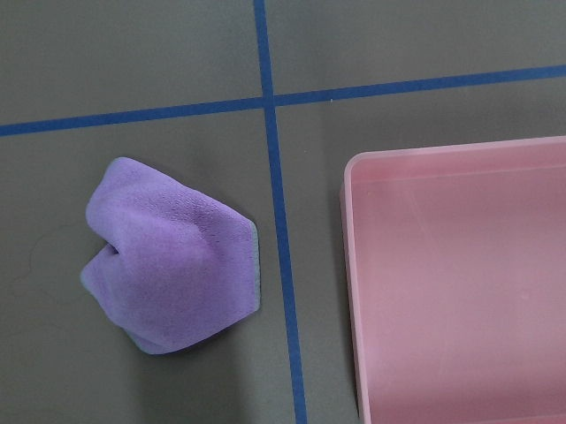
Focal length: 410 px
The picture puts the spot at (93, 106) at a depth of 37.2 centimeters.
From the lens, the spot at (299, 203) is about 36.9 centimeters away.
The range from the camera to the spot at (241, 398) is 36.7 centimeters.
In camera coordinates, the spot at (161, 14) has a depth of 37.4 centimeters.
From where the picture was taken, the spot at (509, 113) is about 36.9 centimeters away.
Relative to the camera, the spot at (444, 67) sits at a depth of 37.1 centimeters.
